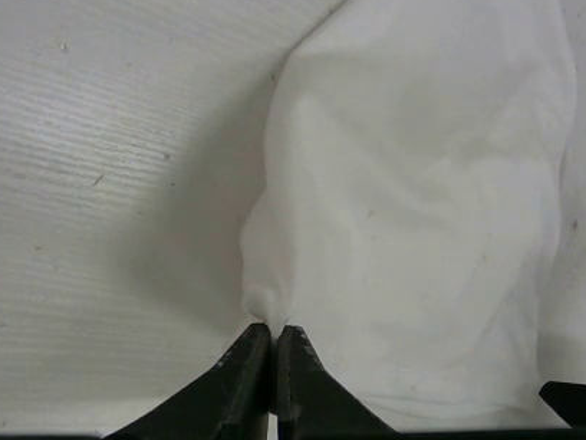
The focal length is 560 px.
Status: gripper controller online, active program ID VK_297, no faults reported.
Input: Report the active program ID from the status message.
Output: VK_297
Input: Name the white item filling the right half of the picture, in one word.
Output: Cloth
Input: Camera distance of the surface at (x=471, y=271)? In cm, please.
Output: 32.6 centimeters
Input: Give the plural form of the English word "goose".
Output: Geese
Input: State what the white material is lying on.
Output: A pale, wood-grained surface
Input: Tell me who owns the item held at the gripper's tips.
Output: The photo can't show who owns it.
